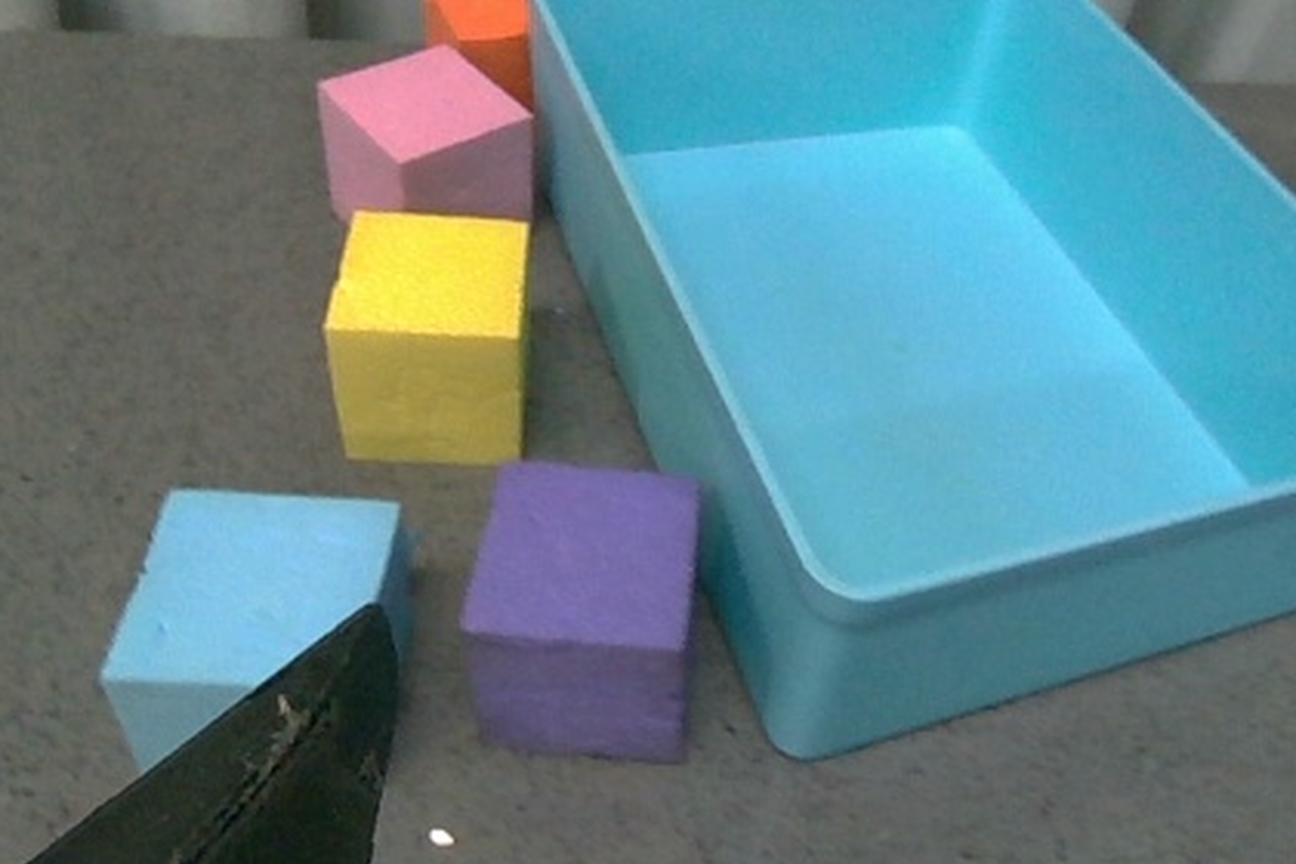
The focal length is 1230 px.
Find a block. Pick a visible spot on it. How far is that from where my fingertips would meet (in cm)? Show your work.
Where the fingertips would meet: at (872, 640), depth ≈ 10.0 cm
Block: at (578, 597), depth ≈ 31.9 cm
Ahead = object depth - fingertip depth = 31.9 - 10.0 = 21.9 cm
Right of the fingertips ≈ -5.9 cm
Down from the fingertips ≈ 3.8 cm
Total distance = √(ahead² + right² + down²) = √(21.9² + (-5.9)² + 3.8²) = 23.0 cm
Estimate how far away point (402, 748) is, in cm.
34.6
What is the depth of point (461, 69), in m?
0.490
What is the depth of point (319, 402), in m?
0.436
